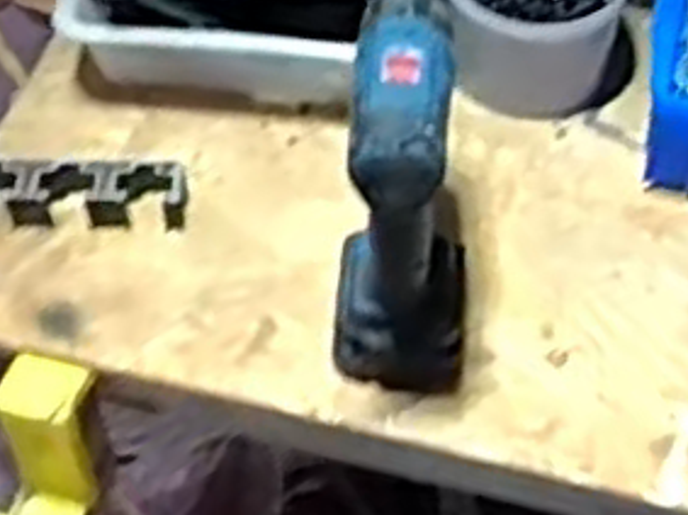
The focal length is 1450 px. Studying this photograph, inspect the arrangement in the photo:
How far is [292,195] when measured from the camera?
92.5 centimetres

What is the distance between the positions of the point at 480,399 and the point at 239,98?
0.890ft

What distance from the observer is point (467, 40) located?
89.8 centimetres

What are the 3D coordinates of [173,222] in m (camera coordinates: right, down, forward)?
(-0.103, -0.022, 0.897)

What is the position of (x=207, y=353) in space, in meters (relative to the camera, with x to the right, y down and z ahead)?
(-0.078, 0.055, 0.849)

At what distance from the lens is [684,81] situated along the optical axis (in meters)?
0.859

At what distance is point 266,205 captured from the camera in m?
0.916

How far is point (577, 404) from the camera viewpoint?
0.816 m

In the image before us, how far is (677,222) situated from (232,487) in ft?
1.959

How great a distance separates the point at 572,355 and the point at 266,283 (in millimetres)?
188

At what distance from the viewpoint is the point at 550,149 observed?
922 mm

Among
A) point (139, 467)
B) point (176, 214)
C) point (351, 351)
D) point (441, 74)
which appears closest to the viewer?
point (441, 74)

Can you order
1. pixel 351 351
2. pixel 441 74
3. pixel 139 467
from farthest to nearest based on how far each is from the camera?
pixel 139 467, pixel 351 351, pixel 441 74

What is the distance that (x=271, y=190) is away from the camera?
0.923 metres

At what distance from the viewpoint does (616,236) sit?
88.4 cm

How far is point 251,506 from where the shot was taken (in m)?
1.348

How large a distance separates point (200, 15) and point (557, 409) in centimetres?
34.6

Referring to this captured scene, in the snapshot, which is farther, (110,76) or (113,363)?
(110,76)

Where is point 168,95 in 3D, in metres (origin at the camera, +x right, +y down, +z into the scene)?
(-0.115, -0.107, 0.970)

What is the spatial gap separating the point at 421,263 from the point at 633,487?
6.64 inches

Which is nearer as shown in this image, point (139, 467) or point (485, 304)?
point (485, 304)

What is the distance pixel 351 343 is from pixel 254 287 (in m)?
0.095

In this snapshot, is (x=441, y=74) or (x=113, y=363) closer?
(x=441, y=74)
